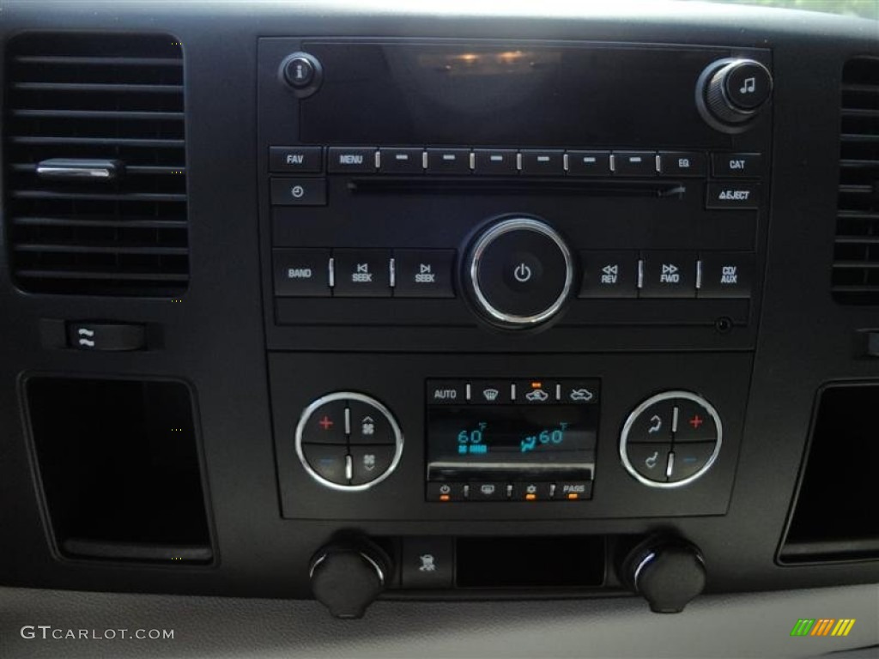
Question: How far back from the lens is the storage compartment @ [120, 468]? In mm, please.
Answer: About 488 mm

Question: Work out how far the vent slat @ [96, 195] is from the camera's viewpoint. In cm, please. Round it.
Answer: About 41 cm

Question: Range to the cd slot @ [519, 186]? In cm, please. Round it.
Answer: About 40 cm

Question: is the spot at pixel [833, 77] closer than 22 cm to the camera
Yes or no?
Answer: No

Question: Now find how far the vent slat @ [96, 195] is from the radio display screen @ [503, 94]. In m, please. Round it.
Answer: About 0.15 m

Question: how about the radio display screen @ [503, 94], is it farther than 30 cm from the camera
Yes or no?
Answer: Yes

